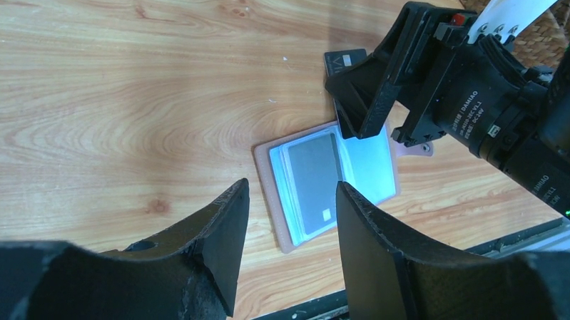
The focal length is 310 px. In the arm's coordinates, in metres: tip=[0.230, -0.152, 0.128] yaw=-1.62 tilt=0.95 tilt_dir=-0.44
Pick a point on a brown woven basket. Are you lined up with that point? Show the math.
Brown woven basket: pixel (542, 41)
Going straight down, the gripper lands at: (222, 167)
Gap right in the picture ≈ 0.386 m
Gap up in the picture ≈ 0.152 m
Picture right, in the arm's axes = (cos(yaw), sin(yaw)) = (cos(-1.62), sin(-1.62)) = (-0.049, -0.999)
Picture up, in the arm's axes = (-sin(yaw), cos(yaw)) = (0.999, -0.049)
Move = gap right × picture right + gap up × picture up = 0.386 × (-0.049, -0.999) + 0.152 × (0.999, -0.049) = (0.133, -0.393) m
Goal = tip + move = (0.230, -0.152) + (0.133, -0.393) = (0.363, -0.545) m
Length of the move = √(0.133² + (-0.393)²) = 0.415 m
Lined up (within 0.02 m)? 0.415 ≥ 0.02, so no
